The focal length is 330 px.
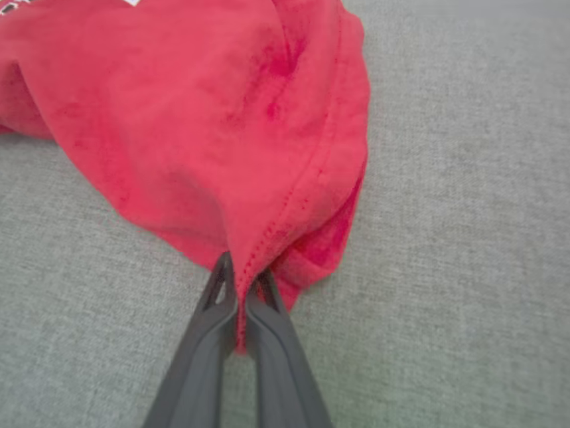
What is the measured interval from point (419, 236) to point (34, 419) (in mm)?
134

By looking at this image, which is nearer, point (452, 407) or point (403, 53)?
point (452, 407)

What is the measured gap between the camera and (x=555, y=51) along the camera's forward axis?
0.19 m

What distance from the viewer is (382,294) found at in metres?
0.11

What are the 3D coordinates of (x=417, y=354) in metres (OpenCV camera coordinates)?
(0.037, 0.040, 0.097)

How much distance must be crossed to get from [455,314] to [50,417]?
124mm

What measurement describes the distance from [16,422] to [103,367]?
0.094ft

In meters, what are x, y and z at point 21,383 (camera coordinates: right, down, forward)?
(-0.082, 0.053, 0.091)

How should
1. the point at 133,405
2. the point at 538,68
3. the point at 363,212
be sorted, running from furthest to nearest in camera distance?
the point at 538,68, the point at 363,212, the point at 133,405

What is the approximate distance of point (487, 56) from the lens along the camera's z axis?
184 mm

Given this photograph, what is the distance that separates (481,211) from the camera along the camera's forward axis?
12.3 centimetres

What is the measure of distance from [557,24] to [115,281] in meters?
0.28

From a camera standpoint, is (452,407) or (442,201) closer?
(452,407)

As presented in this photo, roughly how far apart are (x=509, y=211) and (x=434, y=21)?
0.492ft

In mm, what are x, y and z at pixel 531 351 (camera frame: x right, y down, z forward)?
(69, 38, 97)

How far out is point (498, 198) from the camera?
0.13 m

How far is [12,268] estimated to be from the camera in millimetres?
115

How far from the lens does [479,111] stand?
6.04 inches

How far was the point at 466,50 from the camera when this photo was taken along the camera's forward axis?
0.19 metres

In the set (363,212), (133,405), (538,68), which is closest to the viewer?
(133,405)

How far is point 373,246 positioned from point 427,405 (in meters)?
0.05

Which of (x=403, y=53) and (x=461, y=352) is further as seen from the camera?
(x=403, y=53)

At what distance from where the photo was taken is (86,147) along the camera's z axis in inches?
5.22
